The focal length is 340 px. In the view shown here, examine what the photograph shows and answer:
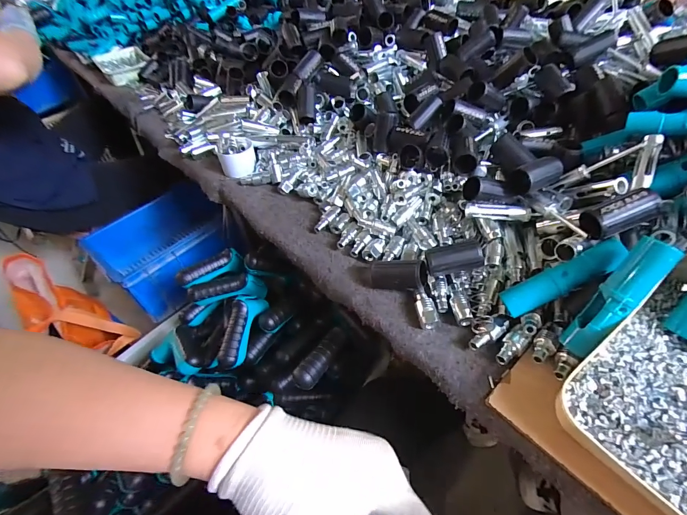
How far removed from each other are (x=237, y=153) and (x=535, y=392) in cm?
54.8

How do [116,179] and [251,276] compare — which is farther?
[116,179]

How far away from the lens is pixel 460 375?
35.5cm

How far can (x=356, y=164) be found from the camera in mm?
562

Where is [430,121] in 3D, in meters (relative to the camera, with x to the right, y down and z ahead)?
(0.142, -0.222, 0.560)

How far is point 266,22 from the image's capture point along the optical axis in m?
0.973

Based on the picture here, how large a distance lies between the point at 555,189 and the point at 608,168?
58 mm

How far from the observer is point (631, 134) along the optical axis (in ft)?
1.306

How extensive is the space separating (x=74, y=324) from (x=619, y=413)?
941 mm

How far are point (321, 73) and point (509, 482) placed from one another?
0.940 meters

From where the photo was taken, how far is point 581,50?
0.520m

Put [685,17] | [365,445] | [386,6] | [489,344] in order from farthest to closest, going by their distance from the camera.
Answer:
[386,6] > [685,17] > [489,344] > [365,445]

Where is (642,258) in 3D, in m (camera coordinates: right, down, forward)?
(0.257, 0.001, 0.295)

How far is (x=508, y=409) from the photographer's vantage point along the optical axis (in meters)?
0.324

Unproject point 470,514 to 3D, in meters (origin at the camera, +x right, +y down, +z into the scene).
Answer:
(0.268, 0.540, 0.723)

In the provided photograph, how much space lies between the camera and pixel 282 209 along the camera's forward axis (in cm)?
55.8

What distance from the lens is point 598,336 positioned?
12.32 inches

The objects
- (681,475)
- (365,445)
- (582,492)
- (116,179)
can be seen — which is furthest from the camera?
(116,179)

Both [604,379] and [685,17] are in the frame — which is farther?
[685,17]

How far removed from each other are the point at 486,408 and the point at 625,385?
0.375ft

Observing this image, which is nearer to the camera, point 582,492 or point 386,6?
point 582,492

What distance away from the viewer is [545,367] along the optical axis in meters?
0.344

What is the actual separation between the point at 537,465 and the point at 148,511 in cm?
58.6
